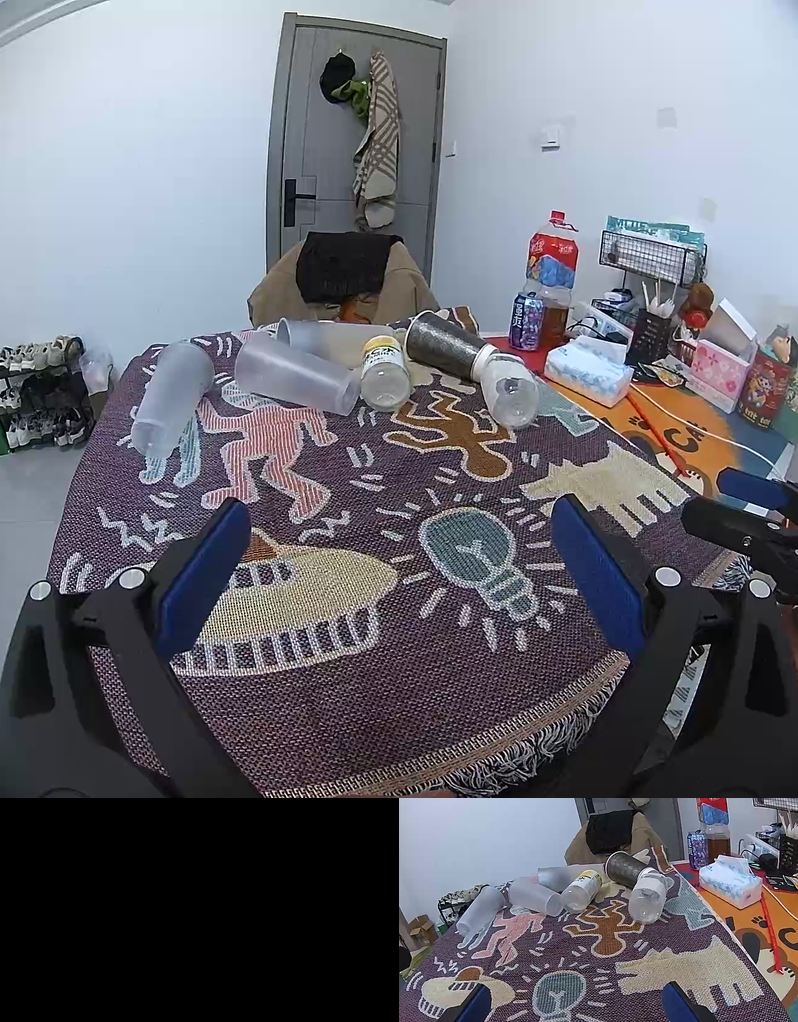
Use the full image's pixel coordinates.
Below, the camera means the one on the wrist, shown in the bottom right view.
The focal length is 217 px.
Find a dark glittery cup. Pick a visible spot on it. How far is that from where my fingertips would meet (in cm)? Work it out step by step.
Where the fingertips would meet: pixel (577, 981), depth: about 12.9 cm
Dark glittery cup: pixel (625, 870), depth: about 50.7 cm
Forward = object depth - fingertip depth = 50.7 - 12.9 = 37.8 cm
Right of the fingertips: about 12.0 cm
Down from the fingertips: about -16.2 cm
Total distance = sqrt(forward^2 + right^2 + down^2) = sqrt(37.8^2 + 12.0^2 + (-16.2)^2) = 42.8 cm
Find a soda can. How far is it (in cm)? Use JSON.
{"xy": [698, 850], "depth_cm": 52.3}
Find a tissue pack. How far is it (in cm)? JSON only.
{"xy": [732, 885], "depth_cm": 35.1}
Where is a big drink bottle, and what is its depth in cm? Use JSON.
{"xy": [714, 818], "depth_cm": 48.1}
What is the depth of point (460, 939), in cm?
51.3
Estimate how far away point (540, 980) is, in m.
0.329
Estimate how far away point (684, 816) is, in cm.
153.8
